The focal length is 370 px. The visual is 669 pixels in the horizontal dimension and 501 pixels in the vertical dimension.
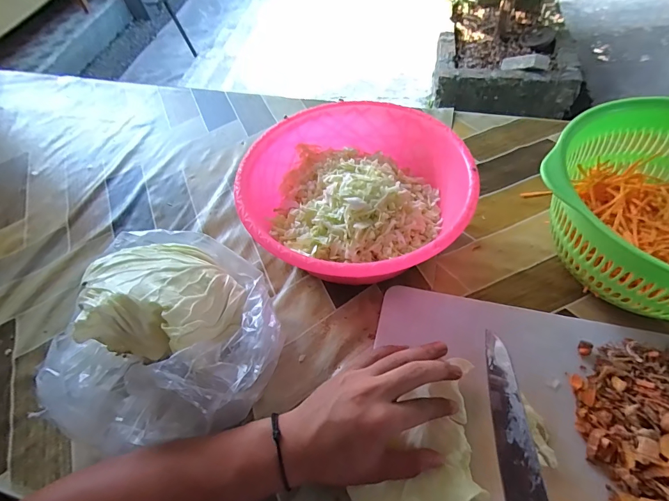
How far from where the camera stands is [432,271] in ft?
1.353

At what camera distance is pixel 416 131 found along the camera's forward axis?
1.454 ft

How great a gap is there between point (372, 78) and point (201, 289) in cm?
212.9

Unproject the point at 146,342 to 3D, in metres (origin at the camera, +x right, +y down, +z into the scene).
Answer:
(-0.154, 0.076, 0.306)

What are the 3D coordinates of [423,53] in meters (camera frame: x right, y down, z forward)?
(0.513, -1.135, 2.139)

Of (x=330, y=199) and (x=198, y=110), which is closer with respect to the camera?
(x=330, y=199)

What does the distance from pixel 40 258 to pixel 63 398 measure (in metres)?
0.219

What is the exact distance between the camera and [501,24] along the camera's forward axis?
2020 mm

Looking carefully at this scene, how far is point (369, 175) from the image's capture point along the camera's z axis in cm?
40.6

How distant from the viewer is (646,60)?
6.652ft

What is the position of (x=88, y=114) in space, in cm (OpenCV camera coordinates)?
(-41.3, -22.9, 62.4)

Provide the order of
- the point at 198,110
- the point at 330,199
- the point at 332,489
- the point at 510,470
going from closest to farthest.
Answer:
1. the point at 510,470
2. the point at 332,489
3. the point at 330,199
4. the point at 198,110

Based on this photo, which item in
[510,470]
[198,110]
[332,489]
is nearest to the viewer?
[510,470]

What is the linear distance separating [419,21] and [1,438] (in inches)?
92.96

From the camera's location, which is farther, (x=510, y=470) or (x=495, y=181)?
(x=495, y=181)

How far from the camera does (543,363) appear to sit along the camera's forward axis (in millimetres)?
339

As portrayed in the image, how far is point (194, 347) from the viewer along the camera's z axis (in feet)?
0.949

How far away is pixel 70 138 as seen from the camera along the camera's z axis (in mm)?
592

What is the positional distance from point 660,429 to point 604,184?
236 mm

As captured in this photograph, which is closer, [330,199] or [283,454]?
[283,454]

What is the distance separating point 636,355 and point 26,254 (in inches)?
26.18

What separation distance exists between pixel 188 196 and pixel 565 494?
0.503m

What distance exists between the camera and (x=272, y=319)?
339mm
